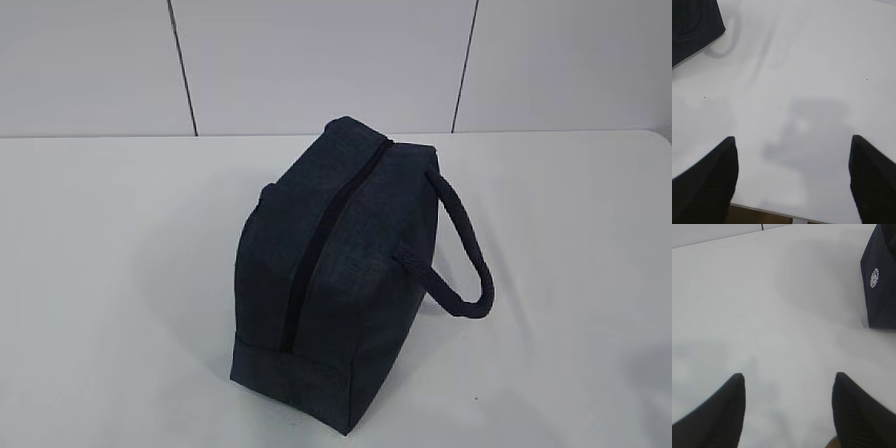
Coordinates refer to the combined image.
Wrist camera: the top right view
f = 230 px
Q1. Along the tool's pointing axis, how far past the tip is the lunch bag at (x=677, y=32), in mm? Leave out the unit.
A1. 270

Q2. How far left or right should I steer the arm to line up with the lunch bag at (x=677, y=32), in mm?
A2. left by 170

